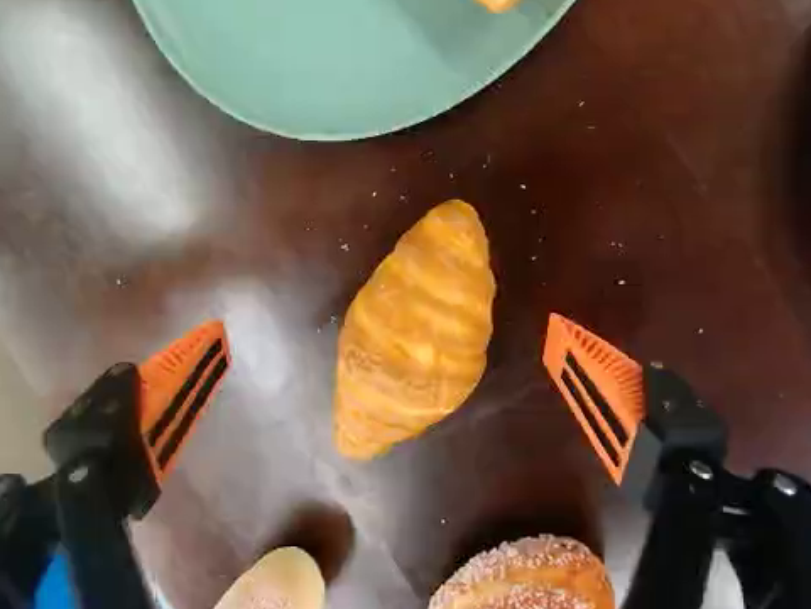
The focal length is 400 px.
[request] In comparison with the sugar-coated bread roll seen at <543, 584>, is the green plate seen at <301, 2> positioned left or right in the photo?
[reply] left
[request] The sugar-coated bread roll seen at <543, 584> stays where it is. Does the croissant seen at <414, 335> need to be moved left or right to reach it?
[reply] right
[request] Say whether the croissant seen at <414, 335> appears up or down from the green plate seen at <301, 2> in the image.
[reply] down
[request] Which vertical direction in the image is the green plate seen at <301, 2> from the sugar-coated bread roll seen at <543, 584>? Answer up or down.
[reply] up
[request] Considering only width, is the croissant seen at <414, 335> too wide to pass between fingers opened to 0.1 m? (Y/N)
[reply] N
